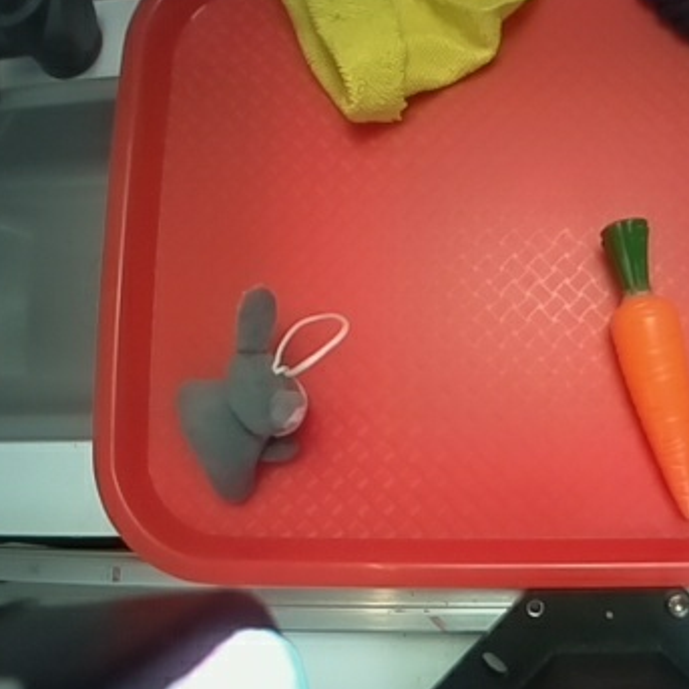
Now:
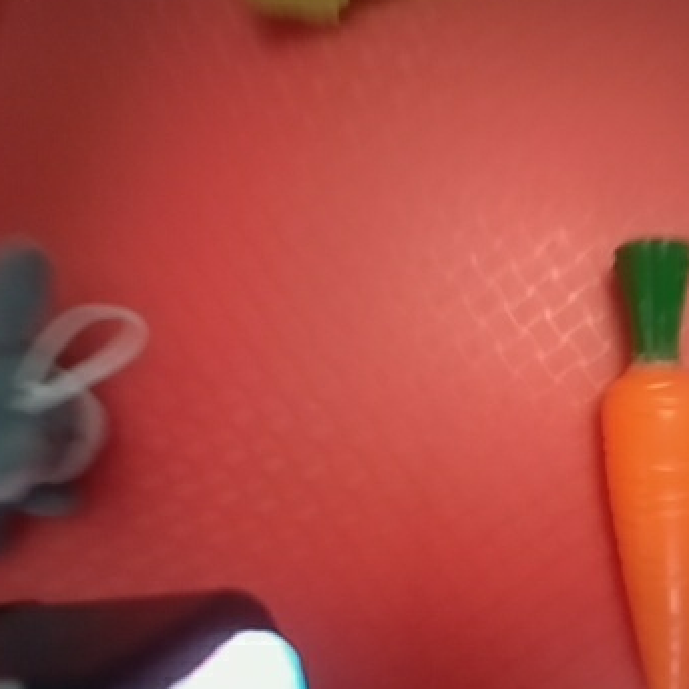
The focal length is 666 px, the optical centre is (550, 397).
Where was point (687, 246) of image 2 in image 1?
[644, 221]
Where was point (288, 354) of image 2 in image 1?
[411, 334]
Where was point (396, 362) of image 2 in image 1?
[479, 327]
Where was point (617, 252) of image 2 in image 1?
[602, 234]
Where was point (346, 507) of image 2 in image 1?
[465, 421]
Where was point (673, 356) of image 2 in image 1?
[648, 288]
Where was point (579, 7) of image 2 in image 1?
[550, 84]
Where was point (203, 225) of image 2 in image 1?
[341, 264]
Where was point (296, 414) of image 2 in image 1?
[423, 370]
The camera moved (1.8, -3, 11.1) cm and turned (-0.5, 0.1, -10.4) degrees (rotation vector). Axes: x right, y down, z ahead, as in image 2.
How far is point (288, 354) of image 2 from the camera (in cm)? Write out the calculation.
In image 1: (411, 334)
Lens distortion: small
With the camera's turn undone = (411, 334) rotated by (0.5, -0.1, 10.4) degrees = (424, 304)
Disparity in x = 424 − 288 = 136 px
Pixels from centre = 424 − 550 = -126 px
Depth = (focal length × move right − pixels from centre × move ahead) / disparity = (666 × 1.8 − (-126) × 11.1) / 136 = (1198.8 − (-1398.6)) / 136 = 2597.4 / 136 = 19.1 cm
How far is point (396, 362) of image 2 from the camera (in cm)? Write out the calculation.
In image 1: (479, 327)
Lens distortion: small
With the camera's turn undone = (479, 327) rotated by (0.5, -0.1, 10.4) degrees = (492, 309)
Disparity in x = 492 − 396 = 96 px
Pixels from centre = 492 − 550 = -58 px
Depth = (focal length × move right − pixels from centre × move ahead) / disparity = (666 × 1.8 − (-58) × 11.1) / 96 = (1198.8 − (-643.8)) / 96 = 1842.6 / 96 = 19.2 cm
